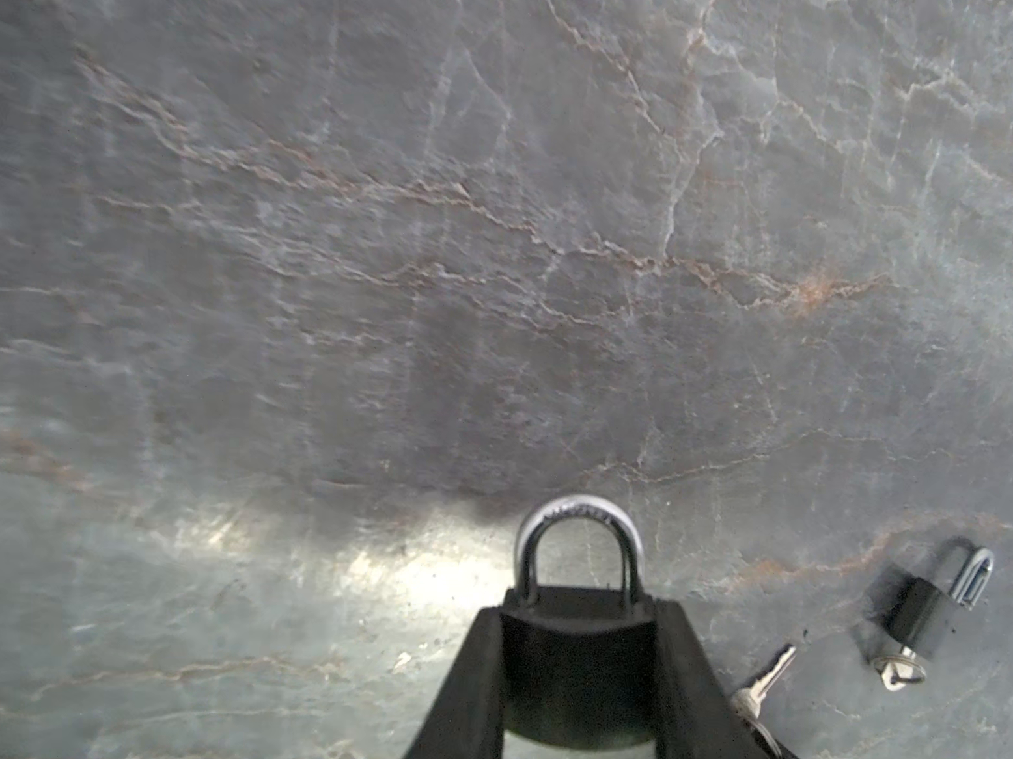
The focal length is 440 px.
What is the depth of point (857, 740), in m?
0.210
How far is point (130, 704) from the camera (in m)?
0.107
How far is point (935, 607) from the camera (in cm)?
19.5
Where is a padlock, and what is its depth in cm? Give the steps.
Position in the image: (577, 632)
Endpoints: (502, 622), (653, 622)
Span in the image = 653 - 502 = 151 px
Actual span ~ 2.9 cm
Depth = focal length * actual span / span in the image = 440 * 2.9 / 151 = 8.5 cm
